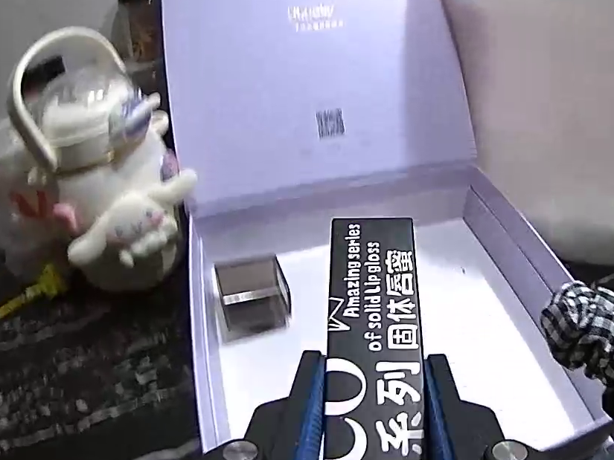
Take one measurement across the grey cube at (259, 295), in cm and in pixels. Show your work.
Actual size ≈ 4.4 cm
Edge pixels: (220, 302), (289, 291)
Size in the image = √((289 − 220)² + (302 − 291)²) = 70 px
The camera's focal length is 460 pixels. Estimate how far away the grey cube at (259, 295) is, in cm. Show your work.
Depth = focal length × actual size ÷ size in the image = 460 × 4.4 ÷ 70 = 28.9 cm
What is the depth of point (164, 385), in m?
0.268
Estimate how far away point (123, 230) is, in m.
0.258
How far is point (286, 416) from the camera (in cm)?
9.2
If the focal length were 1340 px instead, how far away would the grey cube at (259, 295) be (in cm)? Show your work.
Depth = focal length × actual size ÷ size in the image = 1340 × 4.4 ÷ 70 = 84.2 cm
